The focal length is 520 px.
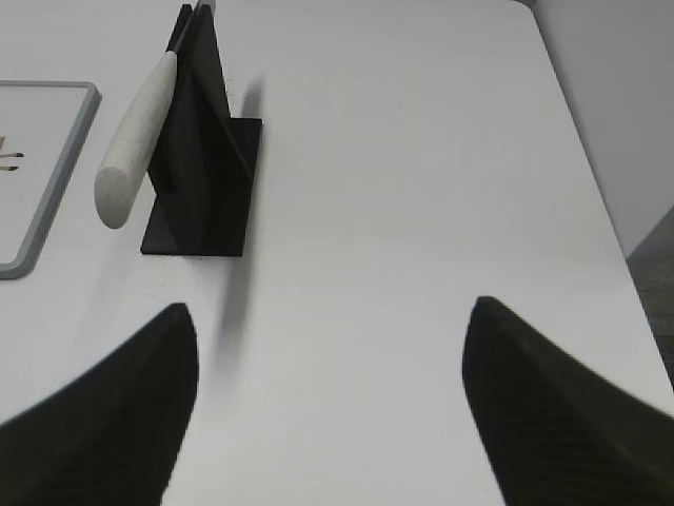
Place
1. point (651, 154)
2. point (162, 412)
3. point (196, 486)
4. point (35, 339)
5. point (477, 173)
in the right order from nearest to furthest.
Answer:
point (162, 412) → point (196, 486) → point (35, 339) → point (651, 154) → point (477, 173)

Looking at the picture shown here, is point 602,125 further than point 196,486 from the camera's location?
Yes

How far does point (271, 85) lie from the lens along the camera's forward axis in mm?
530

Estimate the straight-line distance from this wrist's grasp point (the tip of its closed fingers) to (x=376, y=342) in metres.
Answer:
0.26

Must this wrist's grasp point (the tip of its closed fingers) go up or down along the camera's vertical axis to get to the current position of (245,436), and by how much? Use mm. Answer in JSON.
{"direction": "down", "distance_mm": 104}

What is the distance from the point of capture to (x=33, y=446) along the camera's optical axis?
2.64 inches

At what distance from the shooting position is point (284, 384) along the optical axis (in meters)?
0.35

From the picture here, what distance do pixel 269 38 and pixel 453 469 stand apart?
46.6cm

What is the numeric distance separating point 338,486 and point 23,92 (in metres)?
0.46

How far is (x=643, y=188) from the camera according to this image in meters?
0.41

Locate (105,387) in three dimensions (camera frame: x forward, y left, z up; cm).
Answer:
(8.2, 3.7, -2.4)

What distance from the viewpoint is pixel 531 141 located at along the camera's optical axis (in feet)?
1.61

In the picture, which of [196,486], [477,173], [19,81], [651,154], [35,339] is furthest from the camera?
[19,81]

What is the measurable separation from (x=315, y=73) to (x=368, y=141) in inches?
4.41

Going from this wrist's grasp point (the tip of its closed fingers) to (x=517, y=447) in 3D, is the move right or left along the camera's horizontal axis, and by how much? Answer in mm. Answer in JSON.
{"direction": "right", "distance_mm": 33}

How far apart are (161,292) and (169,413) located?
0.30 meters

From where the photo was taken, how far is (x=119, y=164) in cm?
26.2

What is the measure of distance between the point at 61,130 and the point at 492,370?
0.48m

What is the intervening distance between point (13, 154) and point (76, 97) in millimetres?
83

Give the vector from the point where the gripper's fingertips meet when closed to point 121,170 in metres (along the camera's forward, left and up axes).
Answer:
(0.140, 0.108, 0.057)

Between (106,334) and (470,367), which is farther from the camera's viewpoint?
(106,334)

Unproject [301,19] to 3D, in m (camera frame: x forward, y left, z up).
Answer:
(0.598, 0.043, 0.246)

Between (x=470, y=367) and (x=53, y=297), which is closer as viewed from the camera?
(x=470, y=367)

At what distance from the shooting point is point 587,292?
1.310 ft

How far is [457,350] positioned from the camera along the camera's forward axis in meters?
0.37

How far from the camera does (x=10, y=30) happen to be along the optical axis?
566 millimetres

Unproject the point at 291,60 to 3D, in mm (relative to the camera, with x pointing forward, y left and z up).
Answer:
(554, 51, 185)
